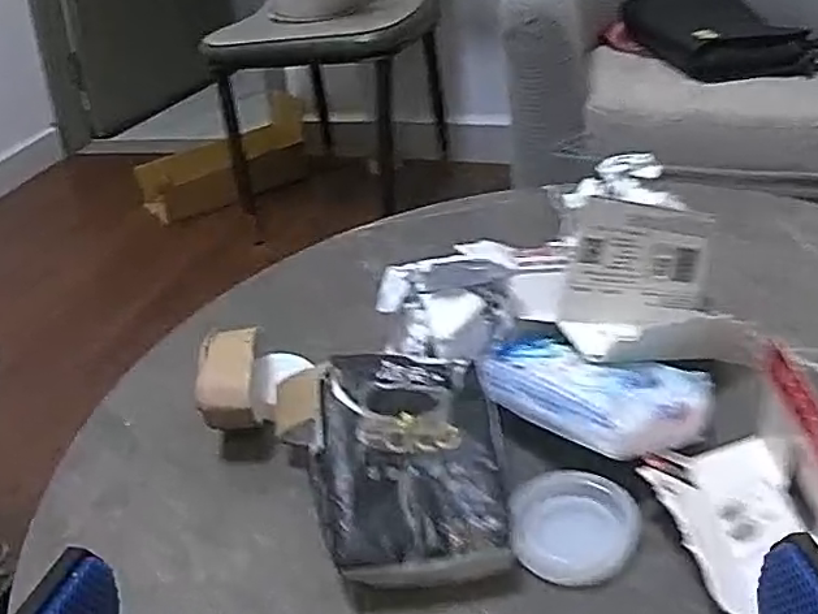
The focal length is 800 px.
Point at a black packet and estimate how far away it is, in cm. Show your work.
Position in the image: (412, 493)
Endpoints: (313, 479), (503, 458)
Size in the image = √((503 − 313)² + (479 − 458)²) = 191 px
Real size ≈ 5.9 cm
Distance from the camera = focal length × real size / size in the image = 800 × 5.9 / 191 = 24.7 cm
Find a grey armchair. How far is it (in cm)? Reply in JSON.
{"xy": [745, 124], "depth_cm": 103.9}
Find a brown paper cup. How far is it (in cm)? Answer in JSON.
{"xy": [237, 376], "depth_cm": 28.7}
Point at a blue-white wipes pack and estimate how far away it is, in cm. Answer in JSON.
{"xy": [601, 402], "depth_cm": 26.1}
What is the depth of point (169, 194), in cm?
173.5
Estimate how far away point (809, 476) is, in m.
0.23
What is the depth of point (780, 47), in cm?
116.6
